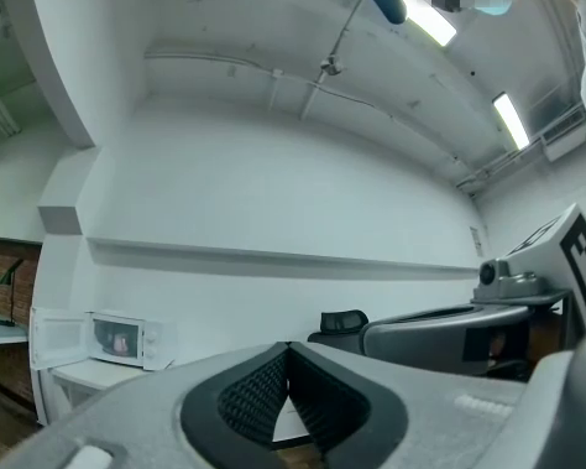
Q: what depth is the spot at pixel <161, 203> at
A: 115.5 cm
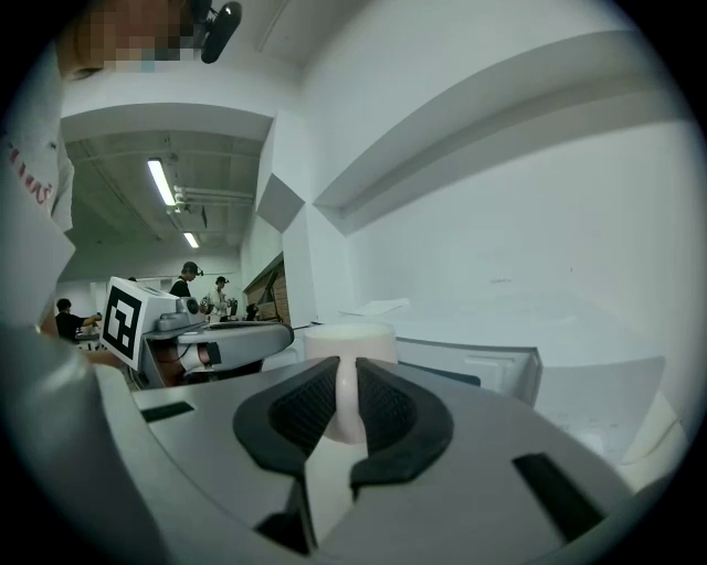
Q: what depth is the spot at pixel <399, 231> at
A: 57.3 cm
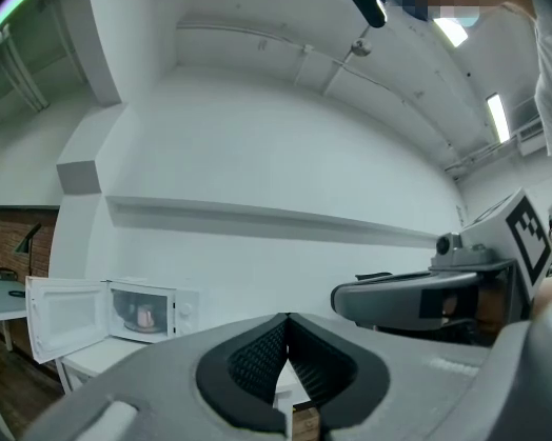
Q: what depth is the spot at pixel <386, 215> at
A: 126.0 cm
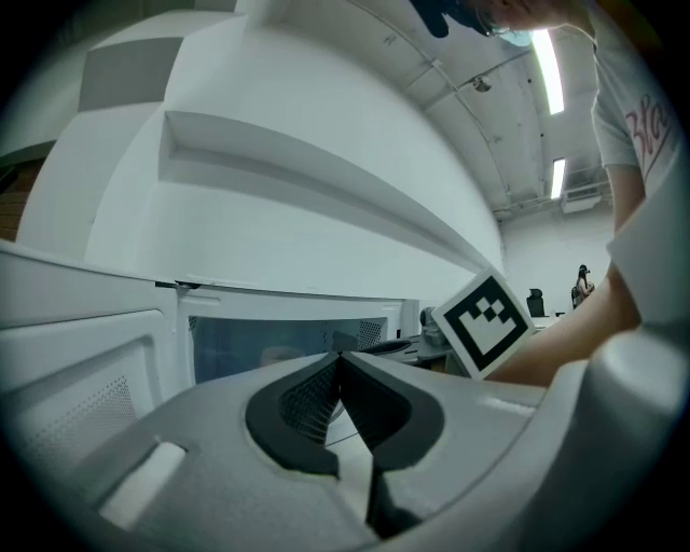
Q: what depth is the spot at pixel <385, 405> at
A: 6.2 cm
